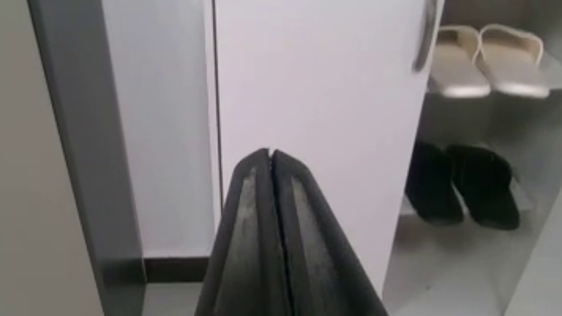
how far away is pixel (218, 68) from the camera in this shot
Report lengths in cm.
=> 53.9
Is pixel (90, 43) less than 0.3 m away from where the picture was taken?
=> No.
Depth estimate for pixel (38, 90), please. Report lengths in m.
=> 0.530
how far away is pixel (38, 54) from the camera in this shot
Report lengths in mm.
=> 511
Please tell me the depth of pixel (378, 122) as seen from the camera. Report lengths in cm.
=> 59.5
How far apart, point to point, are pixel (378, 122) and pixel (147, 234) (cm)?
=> 55.5
